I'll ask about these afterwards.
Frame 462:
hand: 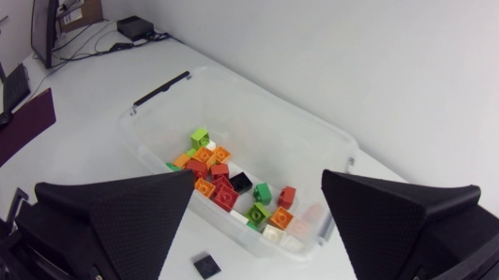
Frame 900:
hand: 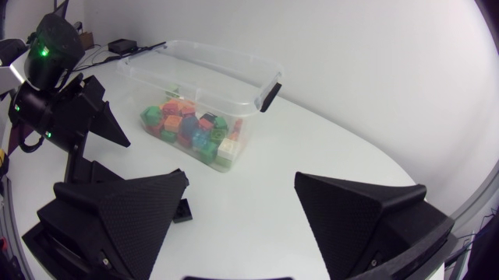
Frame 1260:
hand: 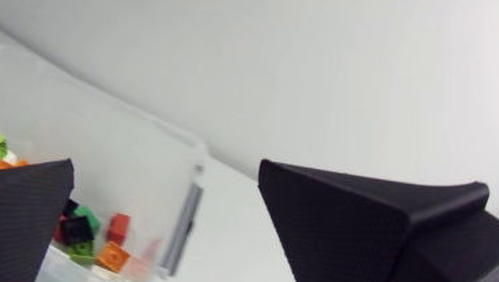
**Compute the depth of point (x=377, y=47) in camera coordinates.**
43.8 centimeters

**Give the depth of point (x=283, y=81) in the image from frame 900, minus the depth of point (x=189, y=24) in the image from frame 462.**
-13.5 centimeters

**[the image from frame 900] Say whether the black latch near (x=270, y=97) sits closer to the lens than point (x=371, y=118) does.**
yep

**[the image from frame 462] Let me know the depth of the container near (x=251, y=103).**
32.9 centimeters

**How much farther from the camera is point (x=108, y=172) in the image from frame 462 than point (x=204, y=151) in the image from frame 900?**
6.5 centimeters

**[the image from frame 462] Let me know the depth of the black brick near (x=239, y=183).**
38.2 centimeters

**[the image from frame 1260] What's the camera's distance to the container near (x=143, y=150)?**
31.7 centimeters

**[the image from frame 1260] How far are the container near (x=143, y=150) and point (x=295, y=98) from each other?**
28.1 centimeters

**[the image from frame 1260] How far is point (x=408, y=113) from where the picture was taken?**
48.2 centimeters

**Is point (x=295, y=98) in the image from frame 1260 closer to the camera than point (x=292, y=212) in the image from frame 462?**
nope

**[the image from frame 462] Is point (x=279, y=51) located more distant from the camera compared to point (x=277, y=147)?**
yep

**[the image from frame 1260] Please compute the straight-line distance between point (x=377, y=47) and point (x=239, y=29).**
22.2 centimeters

